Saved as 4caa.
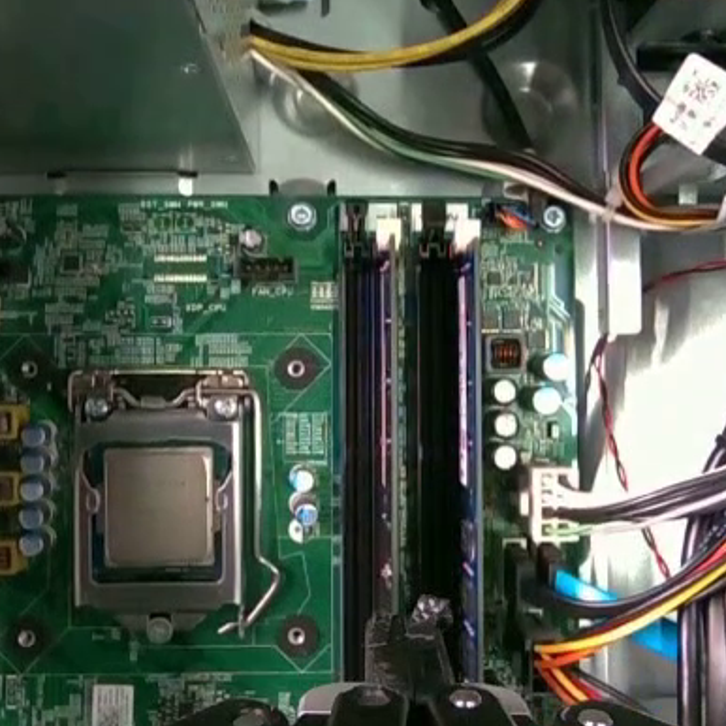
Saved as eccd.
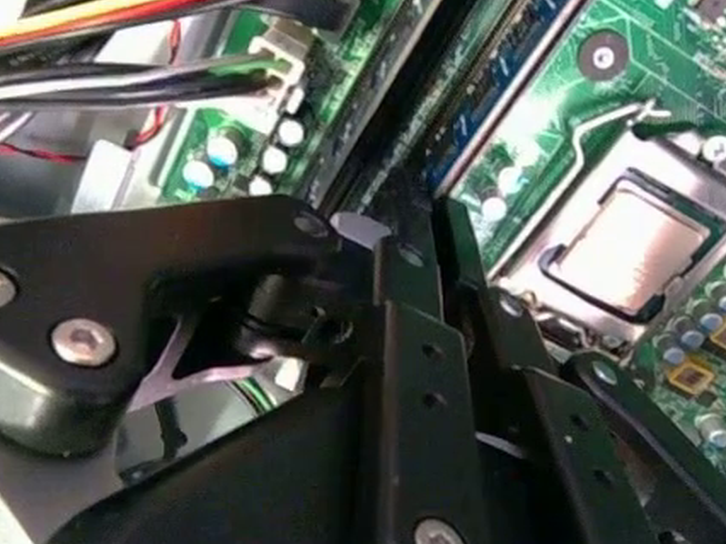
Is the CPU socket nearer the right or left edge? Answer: right
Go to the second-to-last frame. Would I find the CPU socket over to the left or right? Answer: left
